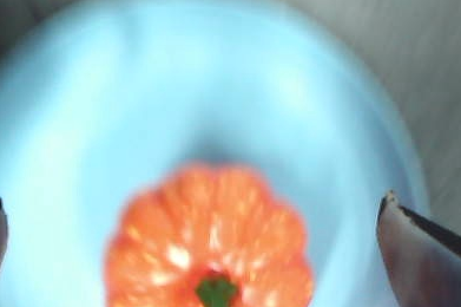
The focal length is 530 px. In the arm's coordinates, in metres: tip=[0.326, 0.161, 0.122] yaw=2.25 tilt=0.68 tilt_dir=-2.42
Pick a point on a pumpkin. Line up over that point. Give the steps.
Pumpkin: pixel (209, 281)
Going straight down, the gripper lands at: (197, 230)
Offset right in the picture ≈ 0.004 m
Offset up in the picture ≈ -0.017 m
Picture right, in the arm's axes = (cos(yaw), sin(yaw)) = (cos(2.25), sin(2.25)) = (-0.628, 0.778)
Picture up, in the arm's axes = (-sin(yaw), cos(yaw)) = (-0.778, -0.628)
Move = offset right × picture right + offset up × picture up = 0.004 × (-0.628, 0.778) + (-0.017) × (-0.778, -0.628) = (0.011, 0.014) m
New position = tip + move = (0.326, 0.161) + (0.011, 0.014) = (0.337, 0.175) m
Distance to move = √(0.011² + 0.014²) = 0.018 m
Lined up before moving (within 0.02 m)? 0.018 < 0.02, so yes
